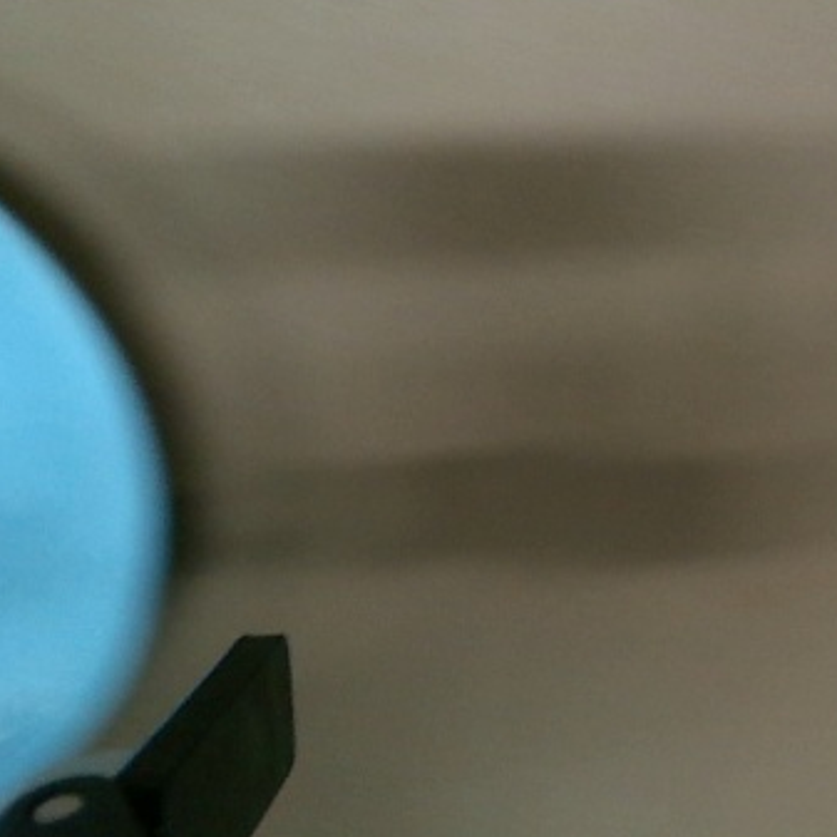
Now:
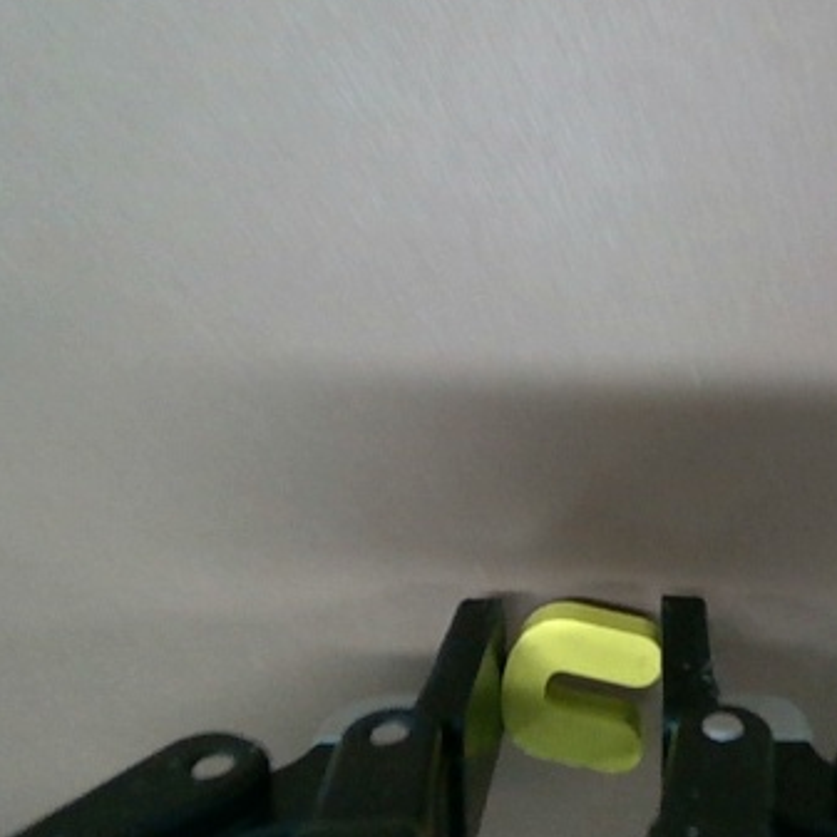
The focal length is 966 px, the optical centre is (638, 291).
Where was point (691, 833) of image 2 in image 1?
on the gripper
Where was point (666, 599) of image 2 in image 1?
on the gripper
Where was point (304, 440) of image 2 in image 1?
out of view
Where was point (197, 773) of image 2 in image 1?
on the gripper
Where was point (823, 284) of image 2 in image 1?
out of view
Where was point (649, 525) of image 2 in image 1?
out of view
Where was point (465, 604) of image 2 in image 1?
on the gripper
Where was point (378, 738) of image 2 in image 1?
on the gripper
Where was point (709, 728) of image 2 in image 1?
on the gripper
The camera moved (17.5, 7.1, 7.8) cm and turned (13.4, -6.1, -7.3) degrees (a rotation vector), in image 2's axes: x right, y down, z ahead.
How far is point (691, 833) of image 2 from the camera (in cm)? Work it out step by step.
Same point in image 1: it moves with the camera, so can't triangulate
Depth by eye ≈ 9.1 cm
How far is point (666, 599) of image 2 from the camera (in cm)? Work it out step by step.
Same point in image 1: it moves with the camera, so can't triangulate
Depth by eye ≈ 16.0 cm
